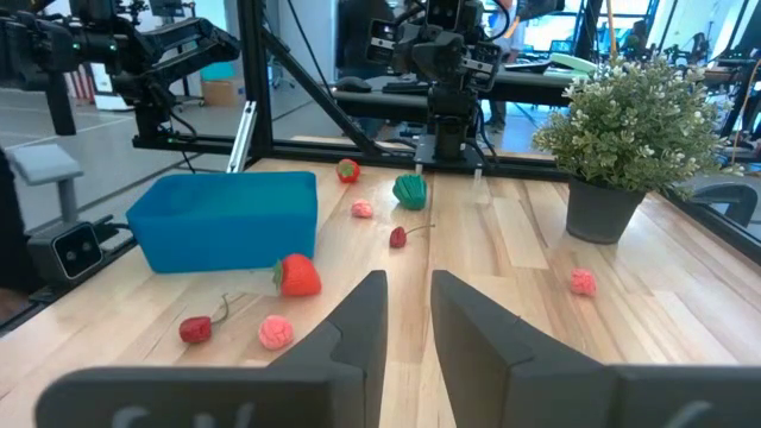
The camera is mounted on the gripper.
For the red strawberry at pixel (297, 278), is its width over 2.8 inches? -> No
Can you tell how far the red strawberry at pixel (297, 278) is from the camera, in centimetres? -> 35.6 centimetres or so.
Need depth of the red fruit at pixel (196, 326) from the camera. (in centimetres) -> The red fruit at pixel (196, 326) sits about 30.7 centimetres away.
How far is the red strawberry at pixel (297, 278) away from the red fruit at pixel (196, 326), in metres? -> Around 0.092 metres.
